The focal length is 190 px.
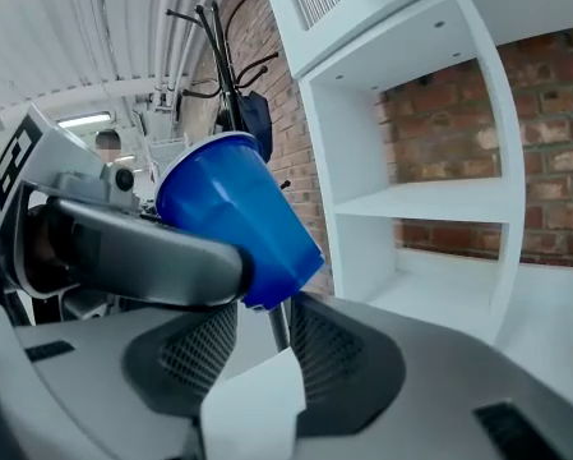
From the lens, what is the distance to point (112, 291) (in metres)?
0.073

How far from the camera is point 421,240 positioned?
0.520 metres

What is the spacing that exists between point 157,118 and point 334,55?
11.565 ft

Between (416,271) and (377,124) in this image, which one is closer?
(377,124)

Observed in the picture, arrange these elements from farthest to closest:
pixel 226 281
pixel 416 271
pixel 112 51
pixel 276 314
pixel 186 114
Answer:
pixel 186 114, pixel 112 51, pixel 276 314, pixel 416 271, pixel 226 281

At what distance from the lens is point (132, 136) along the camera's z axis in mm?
2317

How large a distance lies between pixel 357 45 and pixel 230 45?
134.3 centimetres

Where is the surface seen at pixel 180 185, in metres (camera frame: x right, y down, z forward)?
(-0.056, -0.022, 0.090)

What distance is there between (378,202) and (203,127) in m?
2.062

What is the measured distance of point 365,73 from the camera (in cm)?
27.4

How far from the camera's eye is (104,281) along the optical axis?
71mm

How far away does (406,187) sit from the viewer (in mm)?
391

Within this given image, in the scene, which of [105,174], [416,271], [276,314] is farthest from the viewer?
[276,314]

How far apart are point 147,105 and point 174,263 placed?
3.653 metres

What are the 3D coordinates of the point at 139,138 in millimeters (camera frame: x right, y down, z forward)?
(-2417, -1448, 2403)

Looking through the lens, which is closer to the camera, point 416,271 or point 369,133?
point 369,133

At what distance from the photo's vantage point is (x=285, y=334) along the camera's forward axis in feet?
2.224

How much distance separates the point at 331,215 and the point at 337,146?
0.425ft

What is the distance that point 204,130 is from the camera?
175.0 cm

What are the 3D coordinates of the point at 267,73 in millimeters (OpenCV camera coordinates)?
(-80, -784, 776)

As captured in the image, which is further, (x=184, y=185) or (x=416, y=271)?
(x=416, y=271)

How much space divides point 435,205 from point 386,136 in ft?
1.230

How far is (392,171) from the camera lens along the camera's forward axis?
1.706 feet
